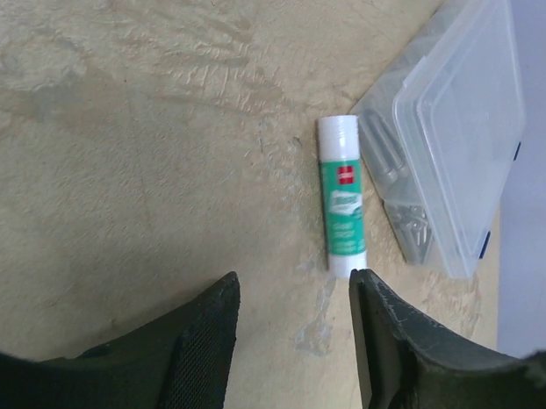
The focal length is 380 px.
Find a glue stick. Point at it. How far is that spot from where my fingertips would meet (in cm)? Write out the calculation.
Where the fingertips would meet: at (301, 276), depth ≈ 14.8 cm
Glue stick: at (338, 126), depth ≈ 18.6 cm
Forward = object depth − fingertip depth = 18.6 − 14.8 = 3.8 cm
Right of the fingertips ≈ 1.6 cm
Down from the fingertips ≈ -6.7 cm
Distance = √(forward² + right² + down²) = √(3.8² + 1.6² + (-6.7)²) = 7.9 cm
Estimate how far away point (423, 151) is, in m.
0.203
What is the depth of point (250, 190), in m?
0.161
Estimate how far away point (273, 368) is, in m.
0.175
